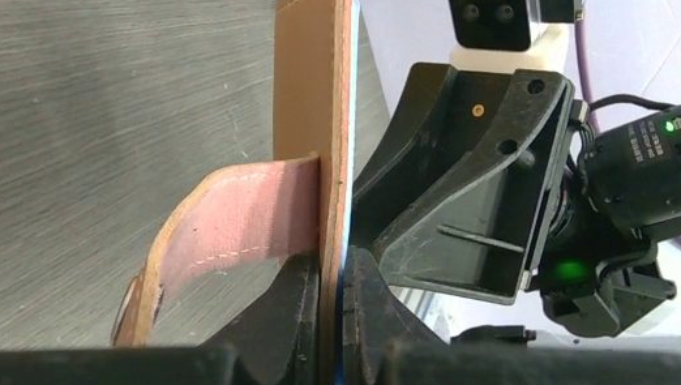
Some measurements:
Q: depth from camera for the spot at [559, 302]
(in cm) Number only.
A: 34
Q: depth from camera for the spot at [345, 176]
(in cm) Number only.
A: 12
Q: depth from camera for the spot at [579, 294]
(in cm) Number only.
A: 33
